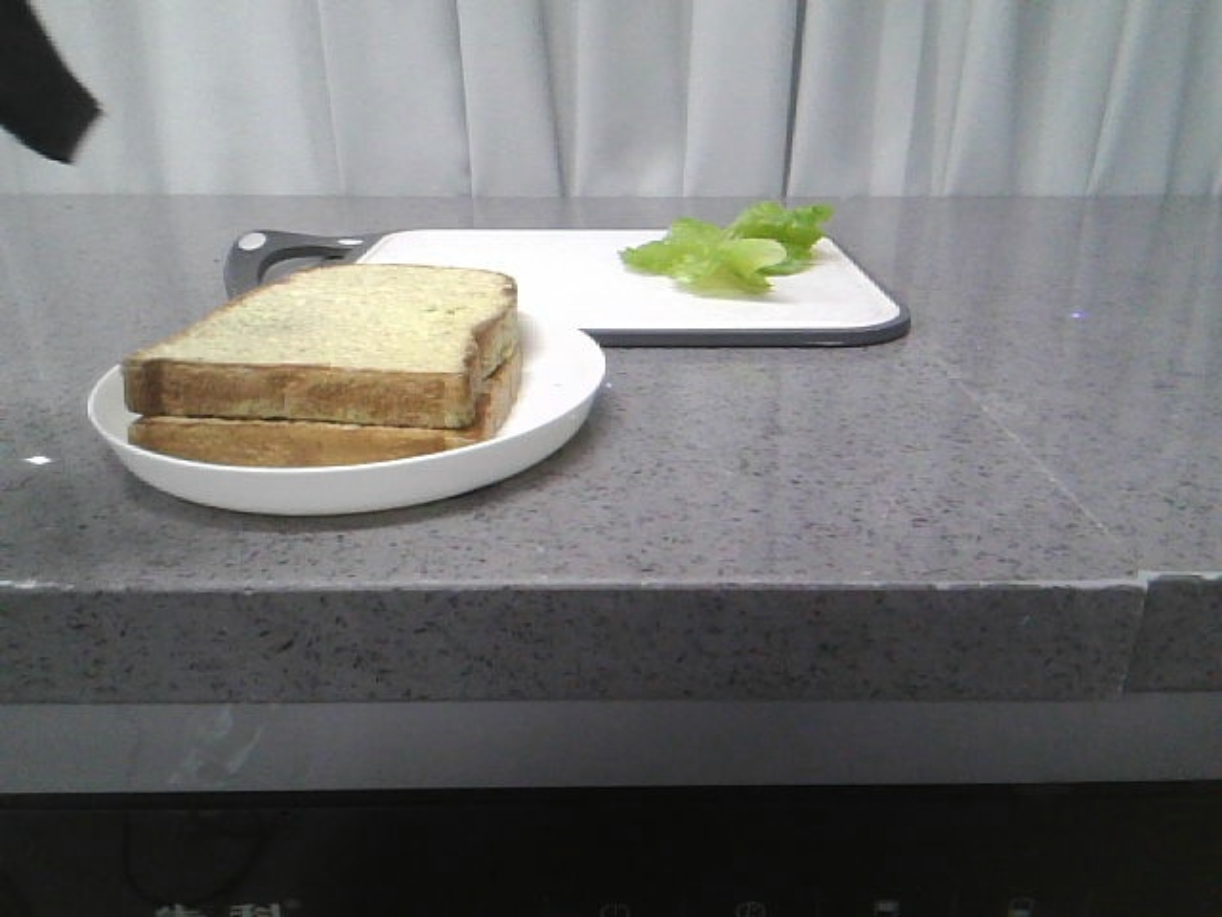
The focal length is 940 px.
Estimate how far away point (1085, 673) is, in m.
0.269
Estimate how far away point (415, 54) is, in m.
0.798
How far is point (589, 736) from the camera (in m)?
0.303
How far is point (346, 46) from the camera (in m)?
0.790
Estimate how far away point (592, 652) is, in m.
0.267
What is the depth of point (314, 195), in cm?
85.2
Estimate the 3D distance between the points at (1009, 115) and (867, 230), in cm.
15.9
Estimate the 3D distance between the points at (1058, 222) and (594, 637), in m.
0.788
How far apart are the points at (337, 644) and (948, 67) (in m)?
0.793
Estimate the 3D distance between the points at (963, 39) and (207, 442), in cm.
76.8
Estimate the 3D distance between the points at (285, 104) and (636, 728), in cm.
72.6
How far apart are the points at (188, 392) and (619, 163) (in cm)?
60.3
